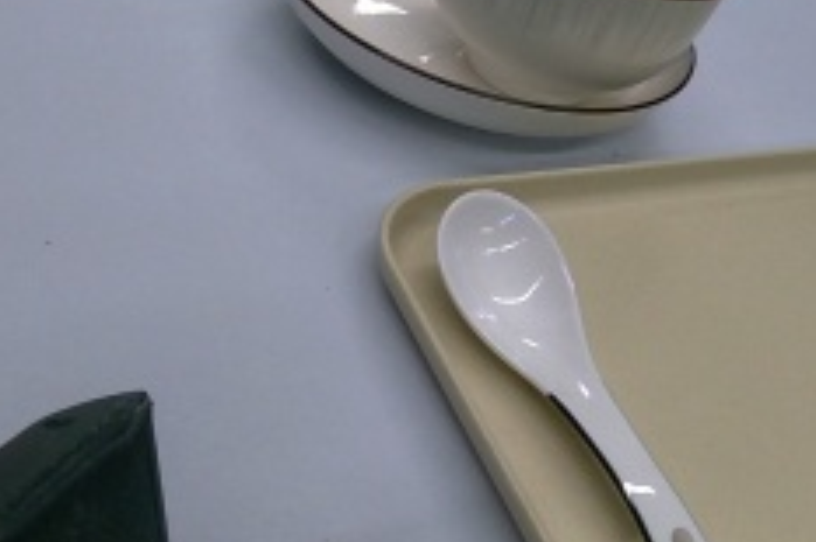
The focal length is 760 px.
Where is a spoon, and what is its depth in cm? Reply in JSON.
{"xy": [506, 274], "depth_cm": 22.3}
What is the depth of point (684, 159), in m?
0.295
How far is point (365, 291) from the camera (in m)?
0.223
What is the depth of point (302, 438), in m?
0.185
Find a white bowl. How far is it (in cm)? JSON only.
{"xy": [572, 22], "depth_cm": 24.8}
